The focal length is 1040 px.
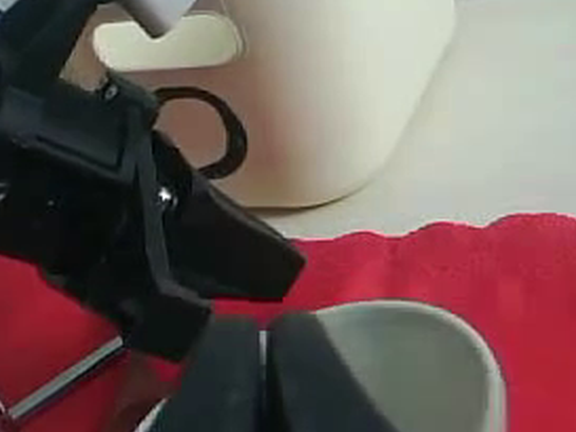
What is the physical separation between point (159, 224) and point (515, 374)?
0.513 feet

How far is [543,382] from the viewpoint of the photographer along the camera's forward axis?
0.398m

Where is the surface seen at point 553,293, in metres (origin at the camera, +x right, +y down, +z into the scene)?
(0.108, 0.031, 0.434)

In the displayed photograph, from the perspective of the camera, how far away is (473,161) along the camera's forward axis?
0.544 meters

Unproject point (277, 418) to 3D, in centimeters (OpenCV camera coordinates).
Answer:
(-0.1, 1.8, 9.8)

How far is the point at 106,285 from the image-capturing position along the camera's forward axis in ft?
1.118

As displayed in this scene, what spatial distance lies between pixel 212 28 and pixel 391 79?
0.141m

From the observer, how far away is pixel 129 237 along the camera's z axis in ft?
1.089

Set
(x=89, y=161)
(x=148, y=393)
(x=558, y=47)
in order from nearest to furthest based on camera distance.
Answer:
(x=89, y=161)
(x=148, y=393)
(x=558, y=47)

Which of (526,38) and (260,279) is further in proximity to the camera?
(526,38)

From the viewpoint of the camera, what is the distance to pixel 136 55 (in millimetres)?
580

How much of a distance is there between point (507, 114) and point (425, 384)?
27.5 cm

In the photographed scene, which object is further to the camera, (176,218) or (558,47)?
(558,47)

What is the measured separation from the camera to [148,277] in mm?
327

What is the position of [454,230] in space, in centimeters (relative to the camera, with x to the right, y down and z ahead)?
(7.6, 0.6, 48.3)

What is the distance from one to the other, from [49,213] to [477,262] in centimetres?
20.6

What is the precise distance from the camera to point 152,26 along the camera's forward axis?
0.341m

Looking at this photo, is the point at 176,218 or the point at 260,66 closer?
the point at 176,218

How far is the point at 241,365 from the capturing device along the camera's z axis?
4.08 inches

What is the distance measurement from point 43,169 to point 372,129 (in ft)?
0.819

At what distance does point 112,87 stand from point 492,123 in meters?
0.283

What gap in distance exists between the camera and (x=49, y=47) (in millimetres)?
321

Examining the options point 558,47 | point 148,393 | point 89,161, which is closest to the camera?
point 89,161
